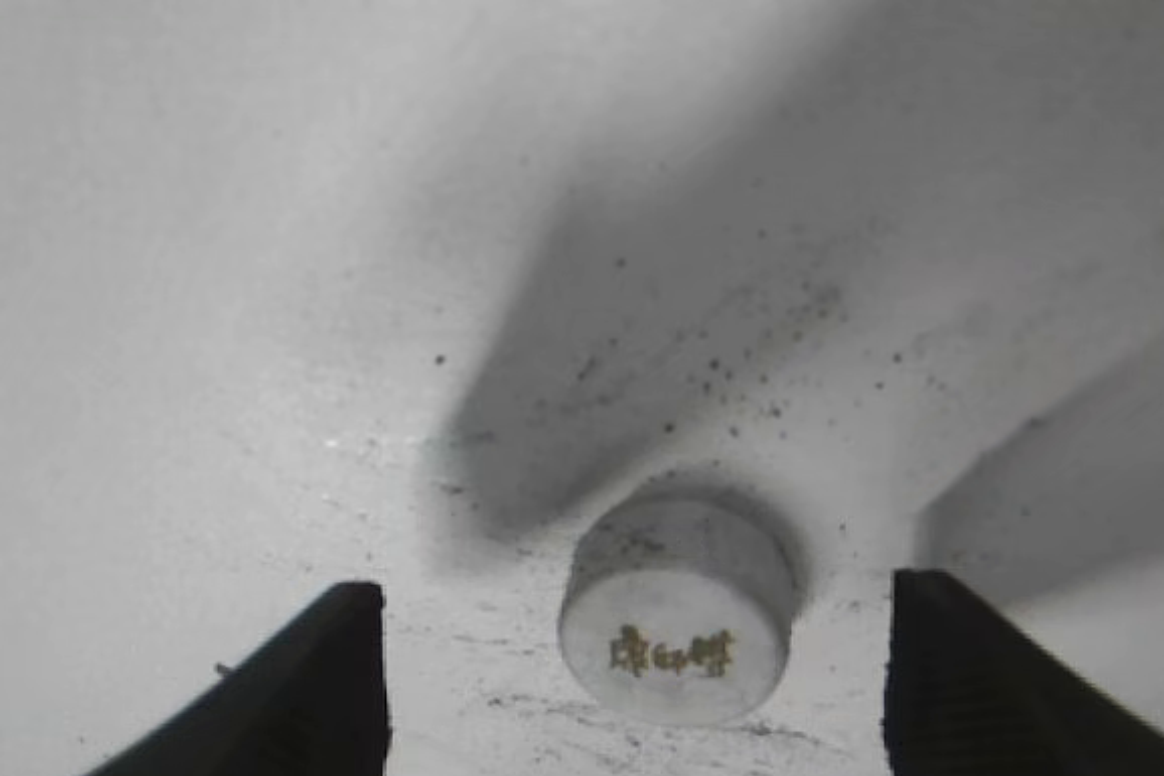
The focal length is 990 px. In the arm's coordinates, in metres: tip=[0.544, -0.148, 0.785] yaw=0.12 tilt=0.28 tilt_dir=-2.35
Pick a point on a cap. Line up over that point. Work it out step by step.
Cap: at (679, 607)
Spot straight below the gripper: (640, 652)
Error right in the picture ≈ 0.004 m
Error up in the picture ≈ 0.009 m
Picture right, in the arm's axes = (cos(yaw), sin(yaw)) = (cos(0.12), sin(0.12)) = (0.993, 0.120)
Picture up, in the arm's axes = (-sin(yaw), cos(yaw)) = (-0.120, 0.993)
Move = error right × picture right + error up × picture up = 0.004 × (0.993, 0.120) + 0.009 × (-0.120, 0.993) = (0.003, 0.009) m
Target = tip + move = (0.544, -0.148) + (0.003, 0.009) = (0.547, -0.139) m
Length of the move = √(0.003² + 0.009²) = 0.009 m
Lined up to begin with (within 0.02 m)? 0.009 < 0.02, so yes
